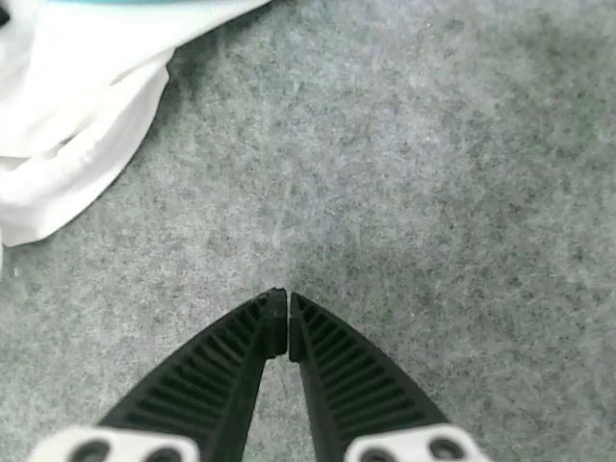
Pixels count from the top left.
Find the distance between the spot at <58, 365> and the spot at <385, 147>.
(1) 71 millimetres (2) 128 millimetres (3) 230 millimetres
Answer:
(2)
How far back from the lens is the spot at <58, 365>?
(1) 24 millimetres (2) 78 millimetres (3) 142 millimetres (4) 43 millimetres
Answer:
(3)
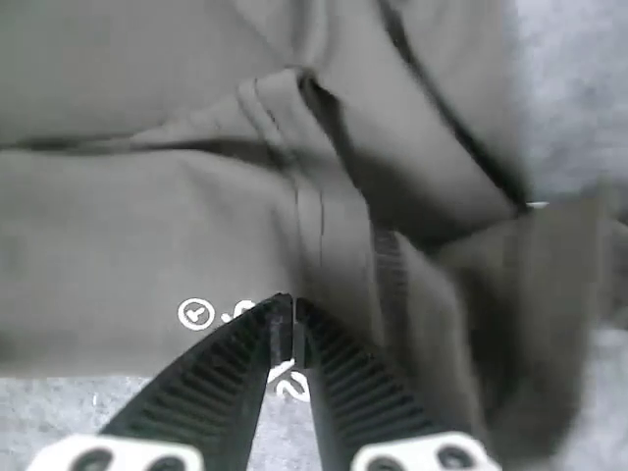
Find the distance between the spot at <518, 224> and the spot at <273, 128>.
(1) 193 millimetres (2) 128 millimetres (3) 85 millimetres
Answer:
(3)
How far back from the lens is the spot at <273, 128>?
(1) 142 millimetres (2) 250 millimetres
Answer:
(1)
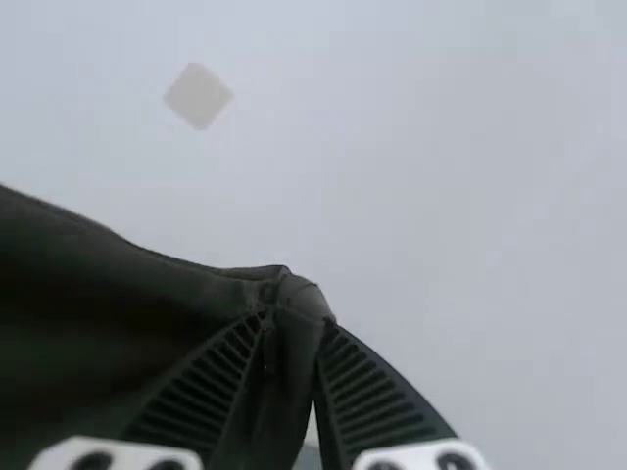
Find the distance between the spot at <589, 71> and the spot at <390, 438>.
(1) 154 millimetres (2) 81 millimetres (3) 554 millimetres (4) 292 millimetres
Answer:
(3)
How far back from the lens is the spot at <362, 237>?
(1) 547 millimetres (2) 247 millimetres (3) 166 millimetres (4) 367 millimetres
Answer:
(1)
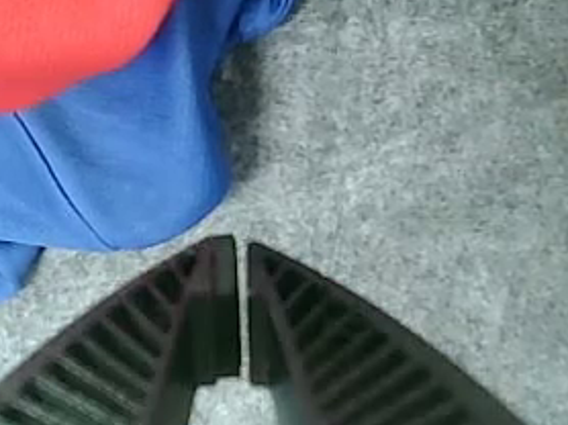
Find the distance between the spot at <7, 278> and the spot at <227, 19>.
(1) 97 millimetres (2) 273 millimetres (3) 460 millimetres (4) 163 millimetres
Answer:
(1)
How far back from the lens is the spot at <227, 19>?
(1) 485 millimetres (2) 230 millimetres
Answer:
(2)
